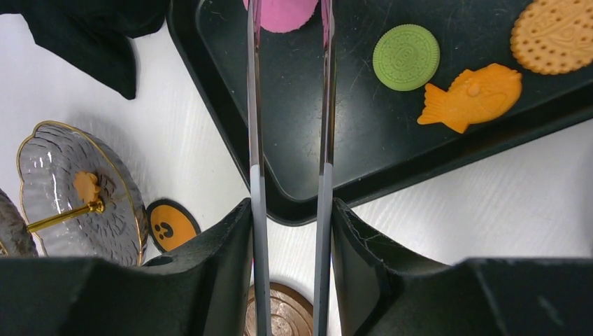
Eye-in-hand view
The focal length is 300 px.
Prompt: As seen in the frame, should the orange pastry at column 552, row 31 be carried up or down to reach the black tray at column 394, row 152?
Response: down

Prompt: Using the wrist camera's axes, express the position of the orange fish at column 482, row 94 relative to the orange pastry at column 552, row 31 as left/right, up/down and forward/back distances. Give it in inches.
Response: 1.1 inches left, 1.3 inches down and 0.7 inches forward

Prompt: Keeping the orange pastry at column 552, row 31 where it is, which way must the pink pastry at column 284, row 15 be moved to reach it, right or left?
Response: right

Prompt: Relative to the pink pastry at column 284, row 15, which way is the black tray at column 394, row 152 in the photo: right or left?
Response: right

